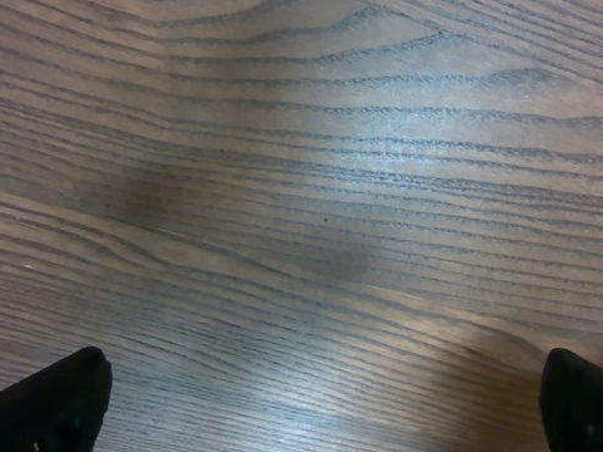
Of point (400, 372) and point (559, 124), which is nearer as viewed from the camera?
point (559, 124)

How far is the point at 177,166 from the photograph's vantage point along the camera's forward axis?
0.185 metres

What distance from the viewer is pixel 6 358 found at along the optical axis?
20.4cm

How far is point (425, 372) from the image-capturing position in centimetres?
20.8

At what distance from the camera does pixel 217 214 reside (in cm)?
19.0

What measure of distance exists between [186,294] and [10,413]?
0.133 m

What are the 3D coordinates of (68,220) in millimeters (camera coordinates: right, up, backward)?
(-106, 3, -190)

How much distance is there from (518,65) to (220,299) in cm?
17.5

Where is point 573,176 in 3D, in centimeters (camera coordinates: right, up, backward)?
(13.0, 2.4, -18.8)

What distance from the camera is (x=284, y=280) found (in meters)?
0.197

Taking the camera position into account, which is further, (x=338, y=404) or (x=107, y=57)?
(x=338, y=404)

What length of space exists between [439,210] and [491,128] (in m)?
0.044

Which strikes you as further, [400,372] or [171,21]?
[400,372]

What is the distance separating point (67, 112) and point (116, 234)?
5.6cm

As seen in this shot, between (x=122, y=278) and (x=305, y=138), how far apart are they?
108 millimetres

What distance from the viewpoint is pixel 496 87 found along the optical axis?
7.08 inches

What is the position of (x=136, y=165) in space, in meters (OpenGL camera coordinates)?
(-0.073, 0.027, -0.185)

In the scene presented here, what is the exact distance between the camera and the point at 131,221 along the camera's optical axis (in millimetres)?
190

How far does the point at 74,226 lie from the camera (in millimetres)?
191

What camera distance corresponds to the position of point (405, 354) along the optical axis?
206 mm

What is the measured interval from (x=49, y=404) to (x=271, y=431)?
0.534 ft
